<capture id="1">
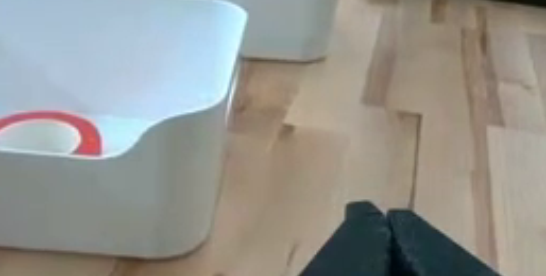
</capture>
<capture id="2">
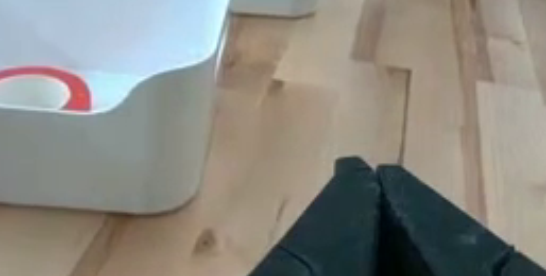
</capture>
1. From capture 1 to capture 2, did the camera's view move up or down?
Down.
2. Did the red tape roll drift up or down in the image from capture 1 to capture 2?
Up.
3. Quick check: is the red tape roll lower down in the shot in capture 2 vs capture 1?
No.
